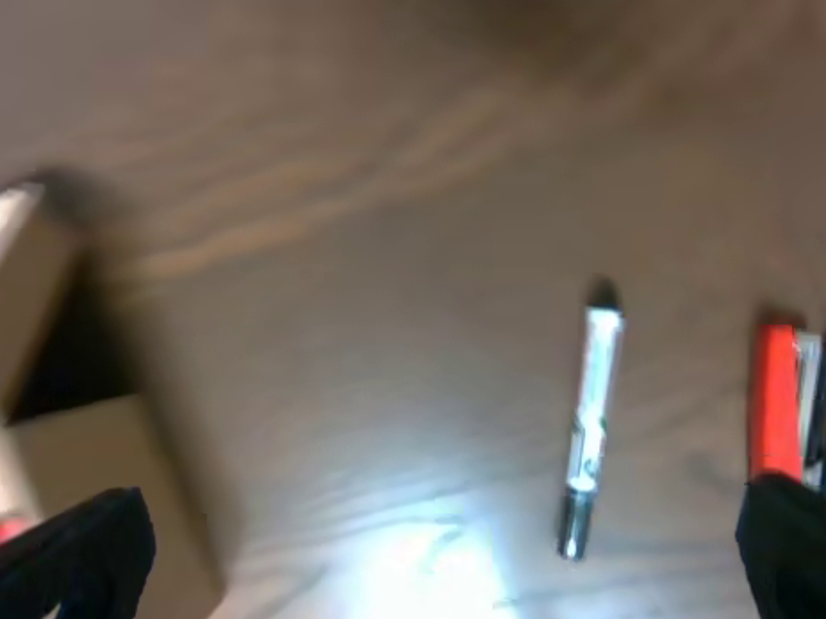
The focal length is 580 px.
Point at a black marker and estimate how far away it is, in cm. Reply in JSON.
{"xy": [589, 429], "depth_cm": 30.2}
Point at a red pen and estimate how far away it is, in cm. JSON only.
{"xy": [778, 402], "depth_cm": 27.4}
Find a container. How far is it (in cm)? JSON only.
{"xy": [34, 339], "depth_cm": 28.8}
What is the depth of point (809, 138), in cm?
28.3
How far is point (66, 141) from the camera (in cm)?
33.3
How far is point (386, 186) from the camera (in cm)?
31.1
